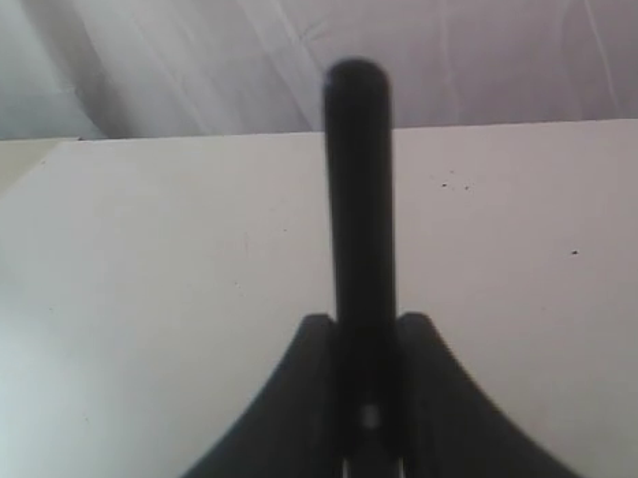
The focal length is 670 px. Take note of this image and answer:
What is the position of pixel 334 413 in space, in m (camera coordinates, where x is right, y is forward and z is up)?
(0.002, 0.104, -0.026)

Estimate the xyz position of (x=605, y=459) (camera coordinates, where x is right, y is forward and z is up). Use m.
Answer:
(0.135, 0.322, -0.104)

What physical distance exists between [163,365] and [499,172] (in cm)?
28.8

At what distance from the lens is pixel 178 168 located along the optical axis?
73.4cm

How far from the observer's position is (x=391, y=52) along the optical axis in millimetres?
660

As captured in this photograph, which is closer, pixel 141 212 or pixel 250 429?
pixel 250 429

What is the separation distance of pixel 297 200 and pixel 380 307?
1.620ft

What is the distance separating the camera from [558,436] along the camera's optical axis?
0.34 metres

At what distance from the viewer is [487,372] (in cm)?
38.4

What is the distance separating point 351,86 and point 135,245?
0.58 meters

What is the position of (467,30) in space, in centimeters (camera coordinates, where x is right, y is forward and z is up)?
(13.6, 59.9, 19.0)

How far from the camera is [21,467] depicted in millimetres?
473

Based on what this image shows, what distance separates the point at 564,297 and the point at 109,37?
0.70m

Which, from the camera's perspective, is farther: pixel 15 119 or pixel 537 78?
pixel 15 119

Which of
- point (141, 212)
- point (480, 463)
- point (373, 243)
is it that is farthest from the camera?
point (141, 212)

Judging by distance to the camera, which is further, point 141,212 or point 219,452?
point 141,212

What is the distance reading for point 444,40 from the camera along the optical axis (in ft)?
2.03

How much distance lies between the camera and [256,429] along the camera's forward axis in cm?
8.5

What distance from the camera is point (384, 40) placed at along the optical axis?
2.147 ft

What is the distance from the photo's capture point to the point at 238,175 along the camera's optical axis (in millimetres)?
670

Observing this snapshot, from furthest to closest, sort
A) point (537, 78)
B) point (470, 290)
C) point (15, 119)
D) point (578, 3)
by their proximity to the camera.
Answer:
point (15, 119) > point (537, 78) > point (578, 3) > point (470, 290)

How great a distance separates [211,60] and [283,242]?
35.1 centimetres
